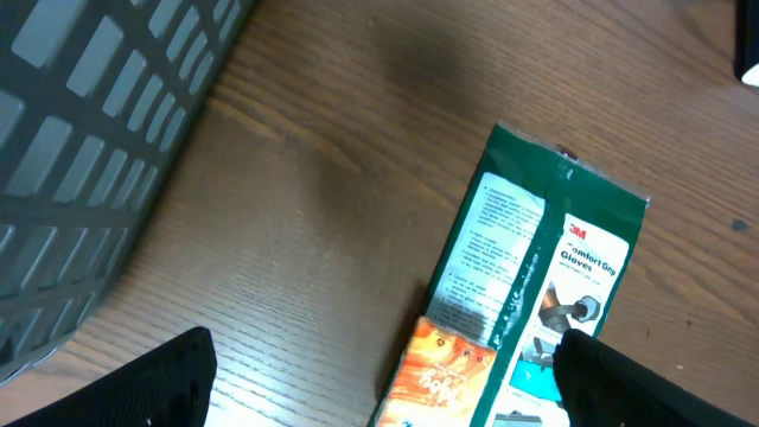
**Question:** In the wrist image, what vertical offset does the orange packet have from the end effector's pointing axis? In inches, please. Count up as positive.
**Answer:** -4.4

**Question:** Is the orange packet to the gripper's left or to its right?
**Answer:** right

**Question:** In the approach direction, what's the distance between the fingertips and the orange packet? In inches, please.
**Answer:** 3.9

